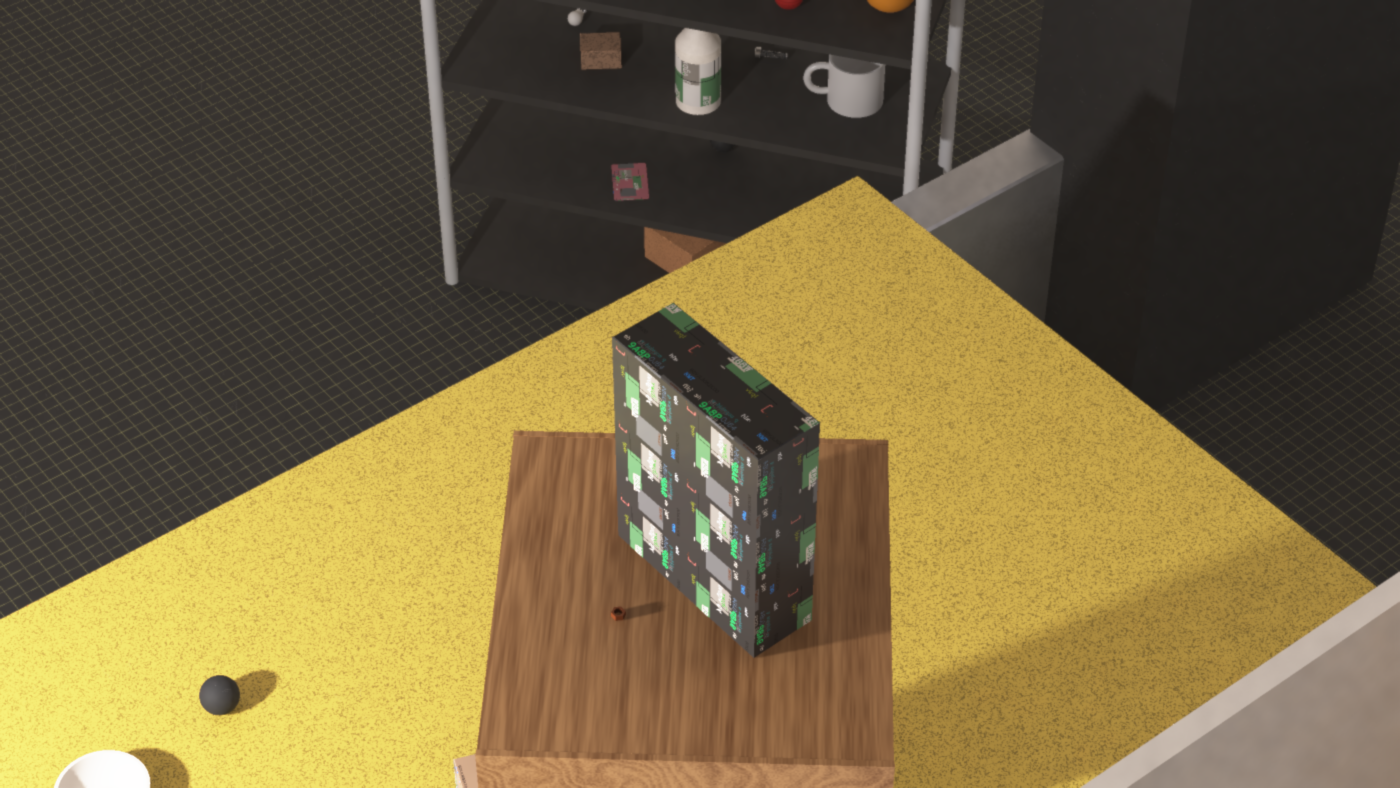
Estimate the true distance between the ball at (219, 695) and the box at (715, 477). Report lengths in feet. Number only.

2.9

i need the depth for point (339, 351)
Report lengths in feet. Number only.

14.0

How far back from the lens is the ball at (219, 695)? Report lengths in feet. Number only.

8.7

